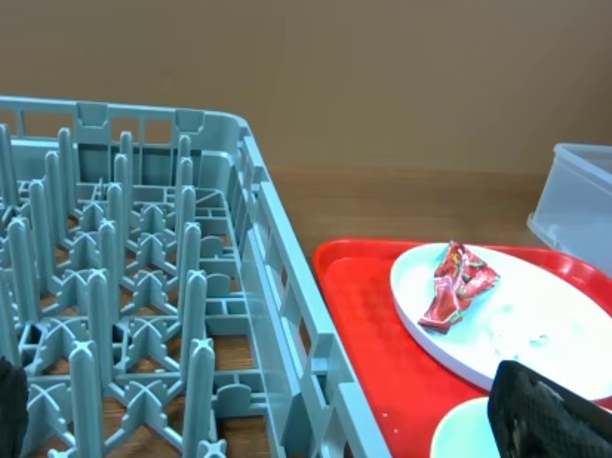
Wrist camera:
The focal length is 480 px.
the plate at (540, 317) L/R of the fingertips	Right
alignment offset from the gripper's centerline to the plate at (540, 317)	24.2cm to the right, 18.8cm down
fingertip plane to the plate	26.2cm
